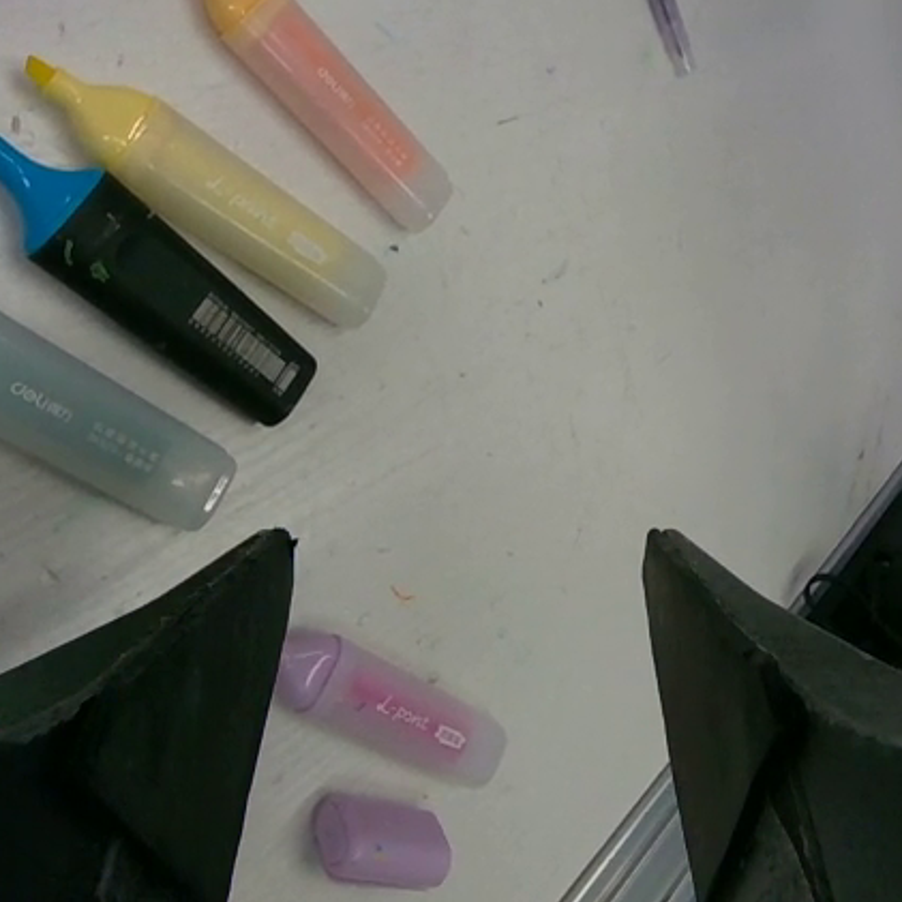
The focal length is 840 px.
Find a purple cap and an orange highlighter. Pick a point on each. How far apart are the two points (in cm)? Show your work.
Purple cap: pixel (371, 843), depth ≈ 23.6 cm
Orange highlighter: pixel (258, 18), depth ≈ 22.1 cm
Difference across the image ≈ 22.9 cm
Depth difference = 23.6 − 22.1 = 1.5 cm
Straight-line distance = √(difference across the image² + depth difference²) = √(22.9² + 1.5²) = 22.9 cm
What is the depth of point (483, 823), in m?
0.291
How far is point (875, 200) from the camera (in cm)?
50.7
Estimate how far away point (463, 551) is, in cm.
28.5
